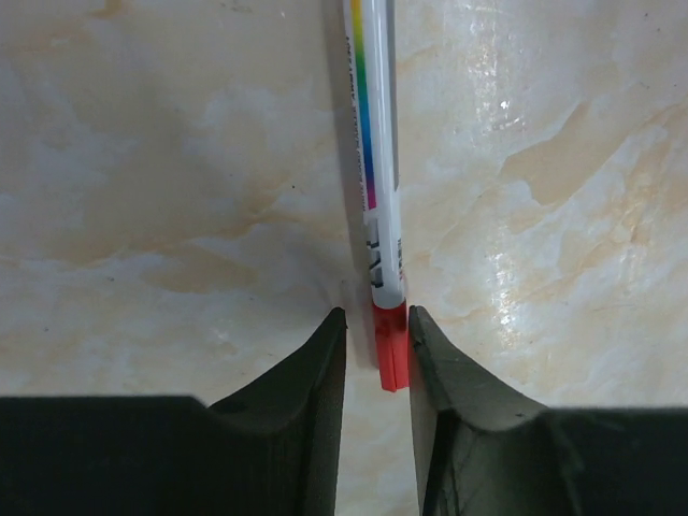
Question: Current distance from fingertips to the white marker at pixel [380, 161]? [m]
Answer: 0.053 metres

